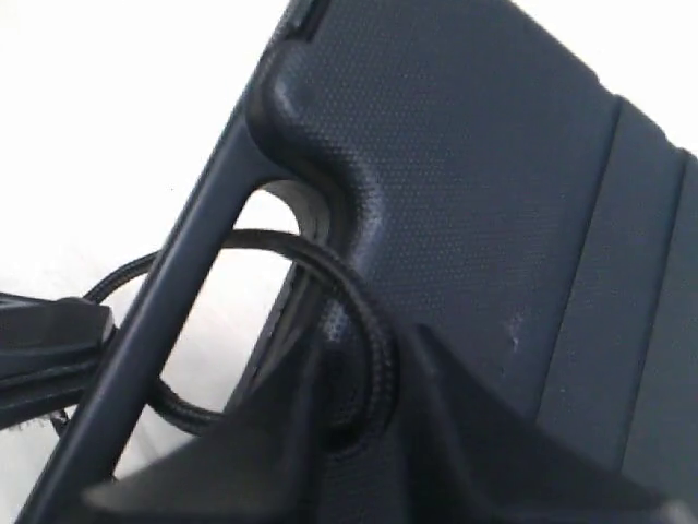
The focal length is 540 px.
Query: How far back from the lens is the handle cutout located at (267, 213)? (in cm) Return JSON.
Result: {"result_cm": 33.0}
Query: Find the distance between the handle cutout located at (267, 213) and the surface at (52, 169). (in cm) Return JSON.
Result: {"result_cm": 16.7}
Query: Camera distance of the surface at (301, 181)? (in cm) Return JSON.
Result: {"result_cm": 12.2}
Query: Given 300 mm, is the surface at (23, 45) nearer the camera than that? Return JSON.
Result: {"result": false}
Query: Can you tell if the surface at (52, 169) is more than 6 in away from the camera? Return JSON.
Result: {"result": true}
